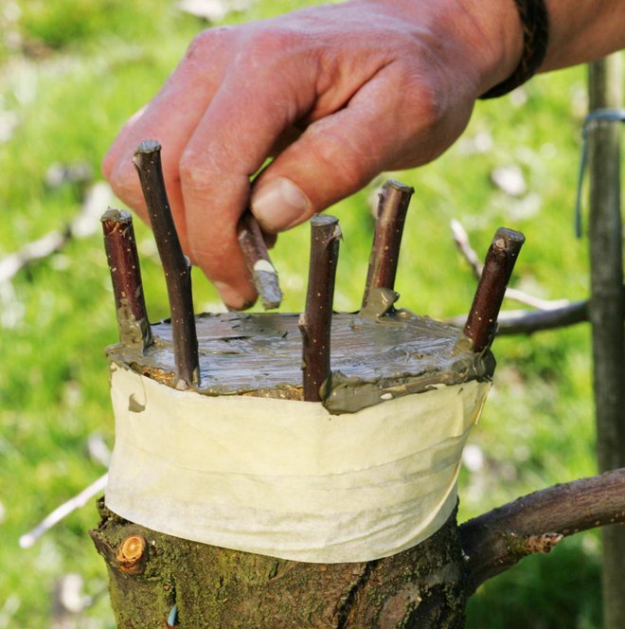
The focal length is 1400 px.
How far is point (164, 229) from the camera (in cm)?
53.5
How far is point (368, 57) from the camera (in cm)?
68.8
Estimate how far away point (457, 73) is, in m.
0.720
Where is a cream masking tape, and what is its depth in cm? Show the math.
Location: (288, 470)
Opposite edges: (112, 464), (455, 473)
Size in the image = sqrt((455 - 112)^2 + (473 - 464)^2) = 343 px
Physical size: about 13.5 cm
Distance = focal length * physical size / size in the image = 1400 * 13.5 / 343 = 55.1 cm
